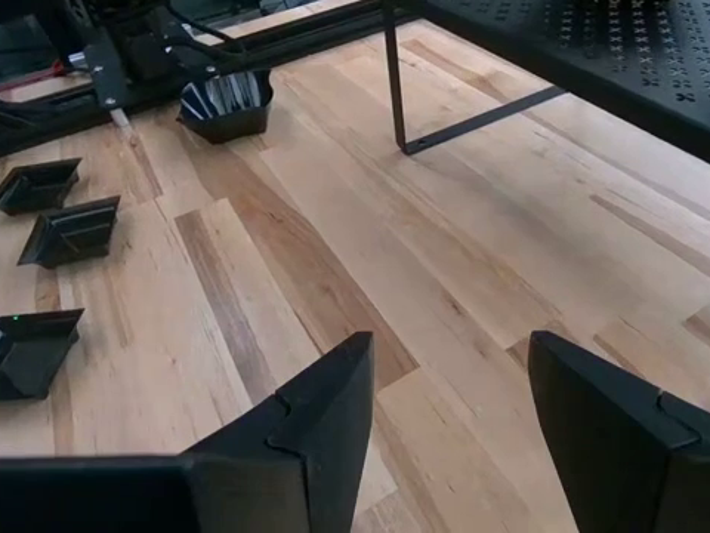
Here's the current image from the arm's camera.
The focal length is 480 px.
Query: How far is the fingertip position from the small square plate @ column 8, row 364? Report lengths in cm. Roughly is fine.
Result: Approx. 31 centimeters
